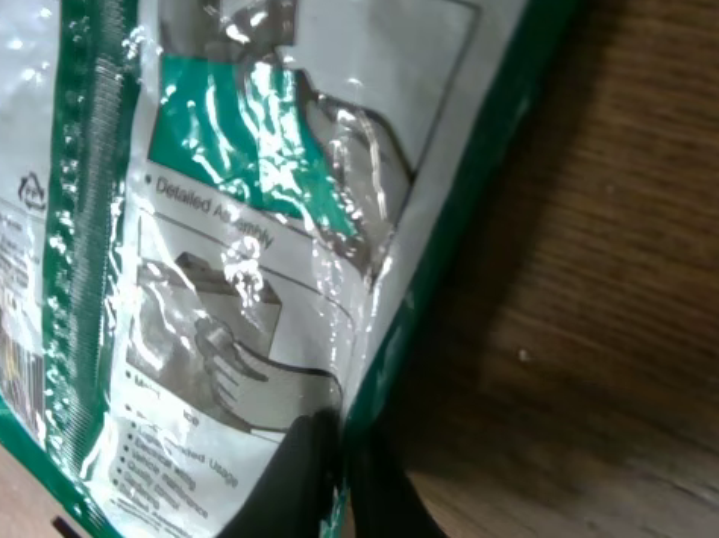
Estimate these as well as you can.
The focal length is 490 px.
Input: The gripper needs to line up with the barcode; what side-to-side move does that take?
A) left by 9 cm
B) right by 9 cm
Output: A) left by 9 cm
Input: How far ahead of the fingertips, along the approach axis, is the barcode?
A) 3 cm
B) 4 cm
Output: B) 4 cm
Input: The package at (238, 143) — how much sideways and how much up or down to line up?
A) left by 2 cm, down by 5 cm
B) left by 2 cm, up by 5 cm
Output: B) left by 2 cm, up by 5 cm
